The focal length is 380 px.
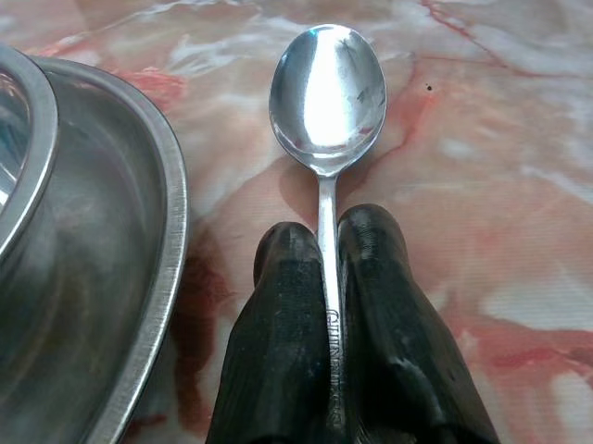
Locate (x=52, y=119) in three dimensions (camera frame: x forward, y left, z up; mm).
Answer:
(85, 57, 23)

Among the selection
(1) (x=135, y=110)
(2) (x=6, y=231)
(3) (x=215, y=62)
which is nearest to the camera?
(2) (x=6, y=231)

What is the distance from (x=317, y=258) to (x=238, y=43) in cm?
16.5

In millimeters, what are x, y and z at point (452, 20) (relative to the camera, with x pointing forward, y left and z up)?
(213, -88, 113)

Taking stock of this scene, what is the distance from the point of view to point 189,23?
0.225 metres

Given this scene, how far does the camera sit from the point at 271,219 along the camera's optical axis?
5.06 inches

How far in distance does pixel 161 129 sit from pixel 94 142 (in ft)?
0.118

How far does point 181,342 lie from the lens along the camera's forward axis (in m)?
0.104

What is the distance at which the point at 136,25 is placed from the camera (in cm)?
22.7

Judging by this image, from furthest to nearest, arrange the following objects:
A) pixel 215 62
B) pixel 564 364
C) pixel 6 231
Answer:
pixel 215 62, pixel 564 364, pixel 6 231

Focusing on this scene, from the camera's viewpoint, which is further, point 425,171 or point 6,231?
point 425,171

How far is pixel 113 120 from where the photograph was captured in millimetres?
126

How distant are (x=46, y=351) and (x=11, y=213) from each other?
0.056 meters

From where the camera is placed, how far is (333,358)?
0.250ft

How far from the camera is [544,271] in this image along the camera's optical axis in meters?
0.113

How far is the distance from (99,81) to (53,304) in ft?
0.250

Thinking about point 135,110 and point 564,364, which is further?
point 135,110

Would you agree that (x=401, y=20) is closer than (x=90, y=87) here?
No

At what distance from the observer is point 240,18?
22.7cm

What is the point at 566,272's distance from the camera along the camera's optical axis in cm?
11.2

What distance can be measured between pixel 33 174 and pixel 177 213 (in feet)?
0.101

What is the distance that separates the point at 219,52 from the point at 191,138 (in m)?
0.071

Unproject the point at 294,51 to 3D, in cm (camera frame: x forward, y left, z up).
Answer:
(13.7, 0.2, 6.1)
